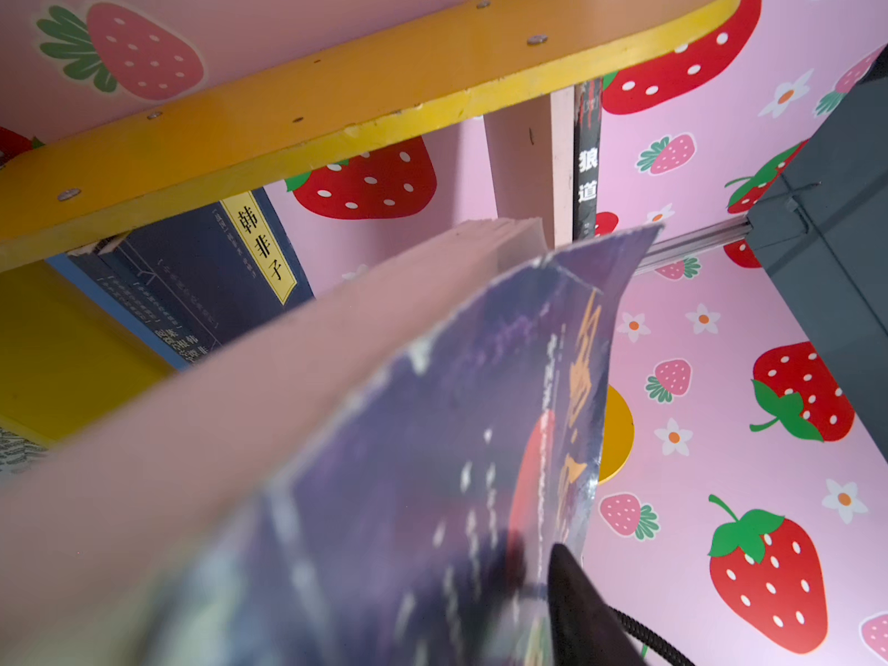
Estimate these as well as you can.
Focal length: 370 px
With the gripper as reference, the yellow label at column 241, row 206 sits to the left.
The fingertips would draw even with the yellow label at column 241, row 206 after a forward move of 23.3 centimetres.
